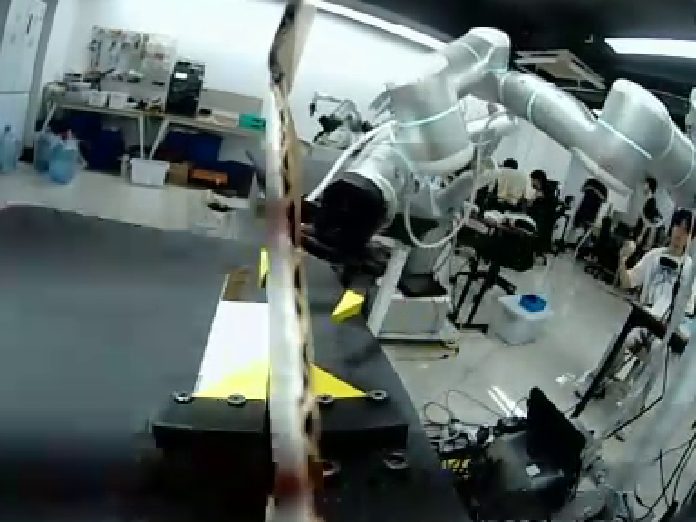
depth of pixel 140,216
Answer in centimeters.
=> 272.8 cm or so.
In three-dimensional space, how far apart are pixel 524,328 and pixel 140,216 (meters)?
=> The distance is about 2.995 m.
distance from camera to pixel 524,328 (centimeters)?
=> Somewhere near 239.2 cm.
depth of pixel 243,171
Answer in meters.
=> 4.160 m from the camera.
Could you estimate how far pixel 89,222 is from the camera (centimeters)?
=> I'd estimate 59.4 cm.
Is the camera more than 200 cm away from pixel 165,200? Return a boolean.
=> true
